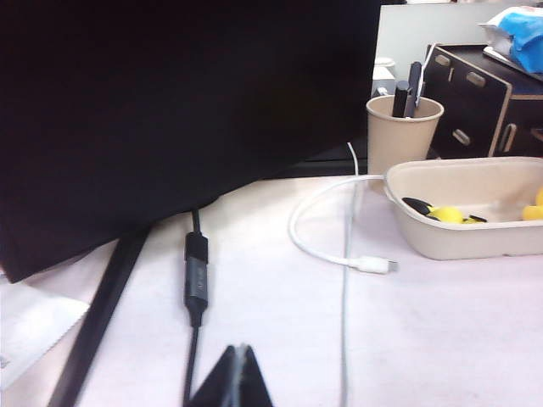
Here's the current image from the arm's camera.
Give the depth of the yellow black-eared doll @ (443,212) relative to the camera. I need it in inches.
13.5 in

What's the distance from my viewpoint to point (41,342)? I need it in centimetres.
26.6 cm

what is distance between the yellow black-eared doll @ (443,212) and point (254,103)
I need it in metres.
0.190 m

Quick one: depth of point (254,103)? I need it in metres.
0.320 m

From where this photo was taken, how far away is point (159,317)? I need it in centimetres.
28.5 cm

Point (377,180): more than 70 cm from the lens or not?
no

